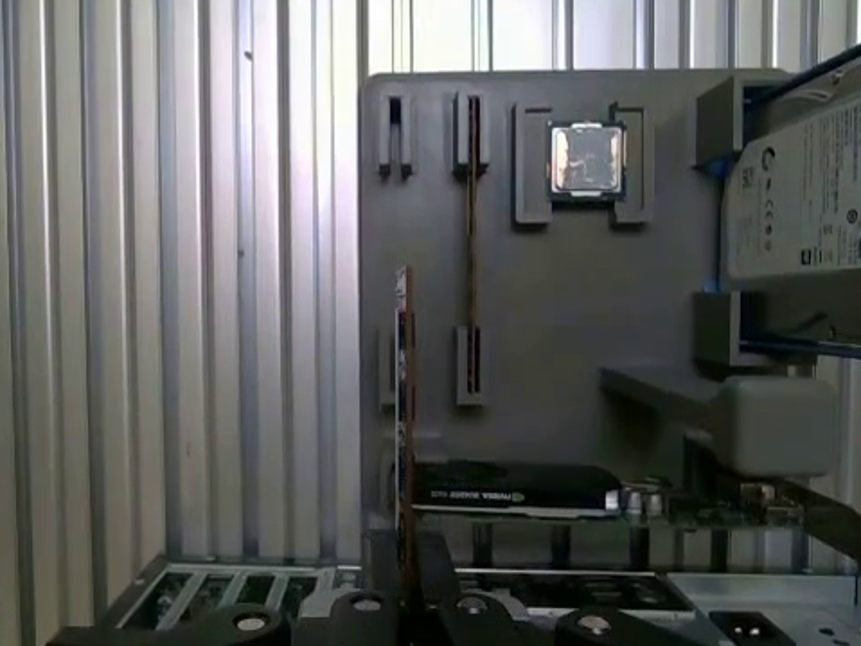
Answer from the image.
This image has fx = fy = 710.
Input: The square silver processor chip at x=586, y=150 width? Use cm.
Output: about 3.5 centimeters
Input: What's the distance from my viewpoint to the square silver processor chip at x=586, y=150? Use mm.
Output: about 327 millimeters
